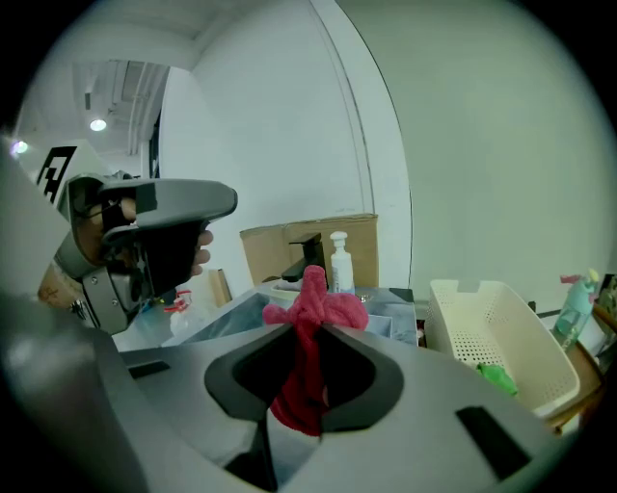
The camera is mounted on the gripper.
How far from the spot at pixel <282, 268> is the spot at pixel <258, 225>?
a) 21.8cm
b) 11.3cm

a

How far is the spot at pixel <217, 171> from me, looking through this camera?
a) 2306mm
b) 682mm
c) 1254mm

b

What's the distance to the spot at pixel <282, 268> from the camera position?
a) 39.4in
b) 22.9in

b

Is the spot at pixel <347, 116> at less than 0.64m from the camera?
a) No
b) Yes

b

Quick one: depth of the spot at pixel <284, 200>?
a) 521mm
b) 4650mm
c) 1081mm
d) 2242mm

a

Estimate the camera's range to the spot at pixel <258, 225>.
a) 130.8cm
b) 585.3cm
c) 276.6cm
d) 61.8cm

d

